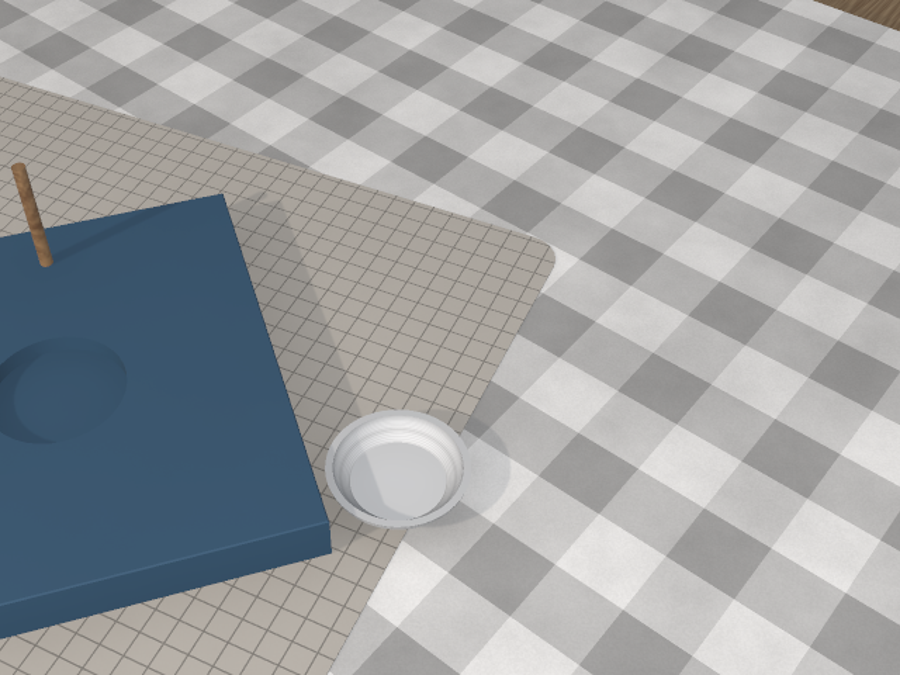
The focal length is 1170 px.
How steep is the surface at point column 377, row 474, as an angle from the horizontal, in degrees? 0
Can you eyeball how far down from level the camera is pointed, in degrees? 47
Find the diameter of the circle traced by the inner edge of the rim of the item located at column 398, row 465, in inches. 2
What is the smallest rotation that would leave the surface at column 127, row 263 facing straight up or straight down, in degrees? 0
